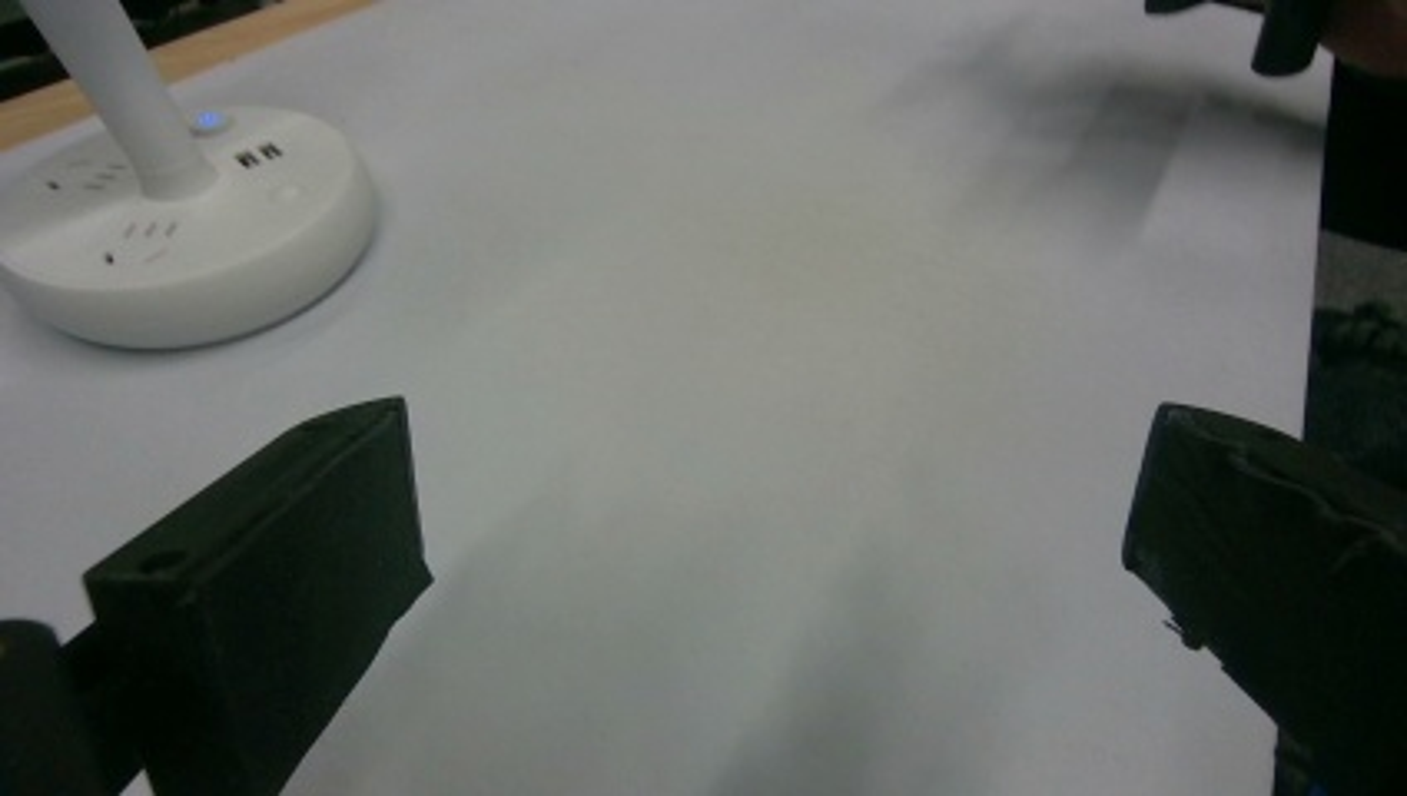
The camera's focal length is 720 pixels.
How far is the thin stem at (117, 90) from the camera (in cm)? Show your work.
Physical size ≈ 2.0 cm
Opposite edges: (95, 105), (153, 67)
Size in the image = sqrt((153 - 95)^2 + (105 - 67)^2) = 69 px
Depth = focal length * physical size / size in the image = 720 * 2.0 / 69 = 20.9 cm
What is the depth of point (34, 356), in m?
0.237
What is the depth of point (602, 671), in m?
0.175
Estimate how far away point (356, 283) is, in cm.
26.5
